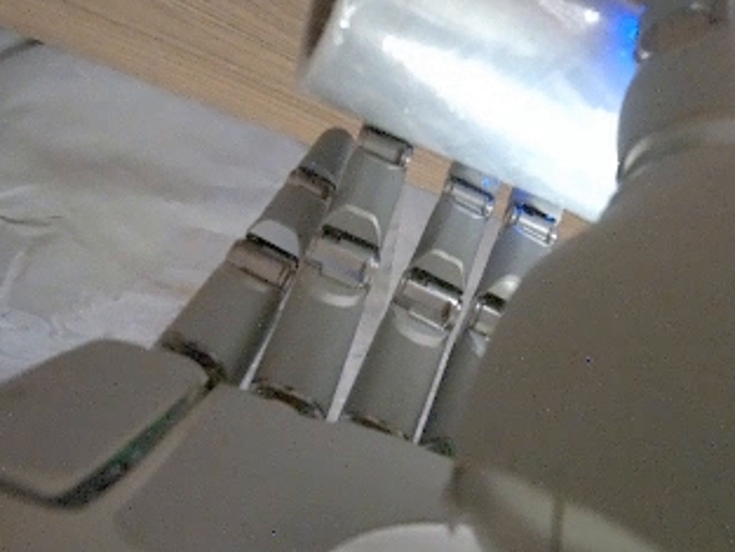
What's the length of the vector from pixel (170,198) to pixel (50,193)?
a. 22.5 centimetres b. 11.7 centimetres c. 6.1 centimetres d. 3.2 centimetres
c

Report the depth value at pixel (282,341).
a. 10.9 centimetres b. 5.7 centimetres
a

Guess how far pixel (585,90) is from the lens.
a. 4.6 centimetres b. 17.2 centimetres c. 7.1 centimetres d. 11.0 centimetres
d

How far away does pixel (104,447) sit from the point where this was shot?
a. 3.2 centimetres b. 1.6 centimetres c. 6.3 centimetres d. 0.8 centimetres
c

